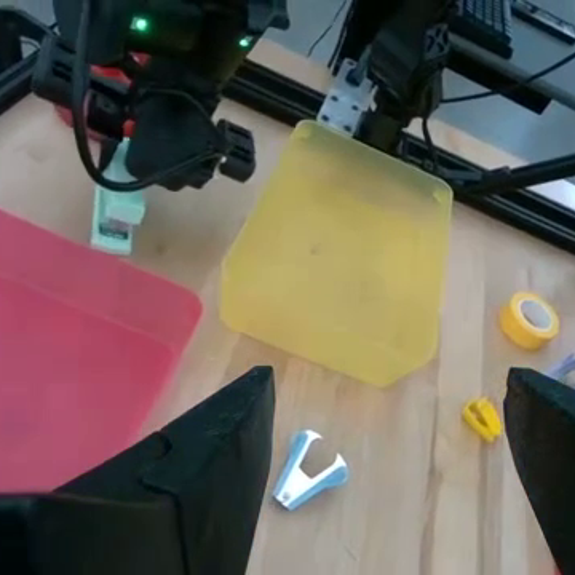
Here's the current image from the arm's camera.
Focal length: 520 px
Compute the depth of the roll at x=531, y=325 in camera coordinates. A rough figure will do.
55 centimeters
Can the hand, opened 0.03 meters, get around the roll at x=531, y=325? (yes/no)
no
